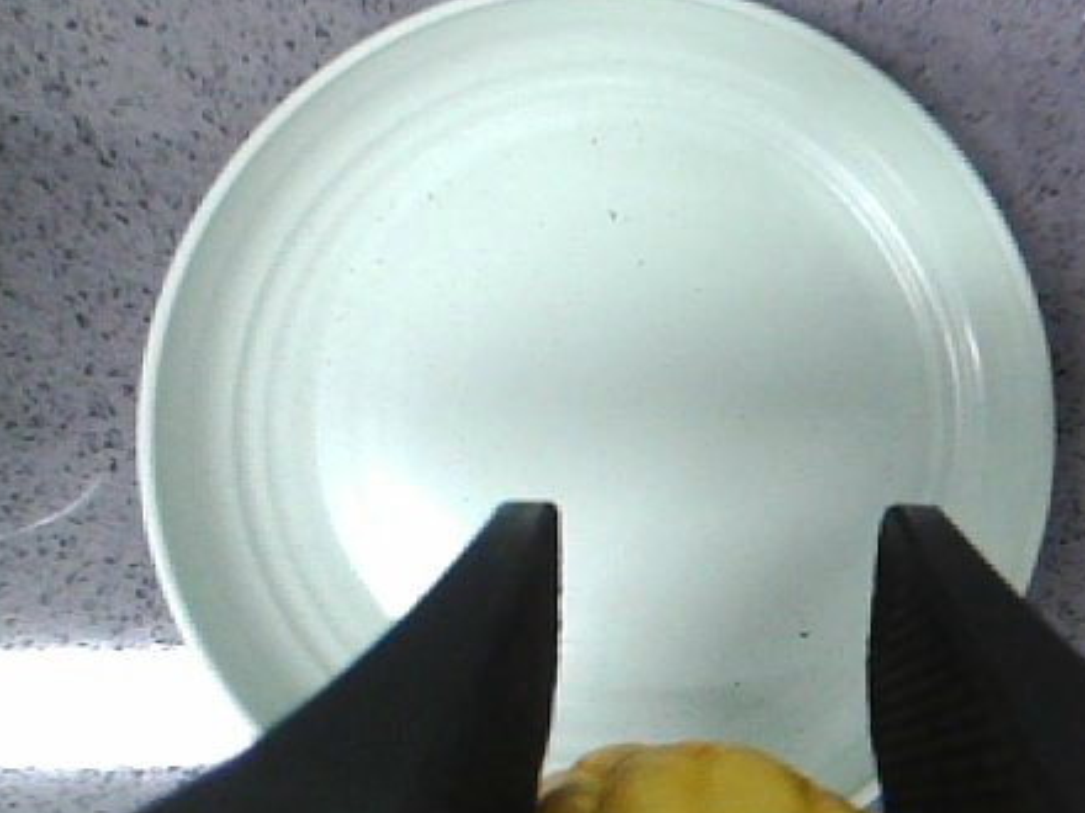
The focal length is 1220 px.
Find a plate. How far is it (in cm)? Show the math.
Location: (605, 230)
Edge pixels: (155, 328), (1050, 416)
Size in pixels = √((1050 − 155)² + (416 − 328)²) = 899 px
Real size ≈ 19.7 cm
Distance from the camera = focal length × real size ÷ size in pixels = 1220 × 19.7 ÷ 899 = 26.7 cm
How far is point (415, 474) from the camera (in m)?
0.28
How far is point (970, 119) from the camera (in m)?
0.32
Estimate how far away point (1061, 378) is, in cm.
31.3
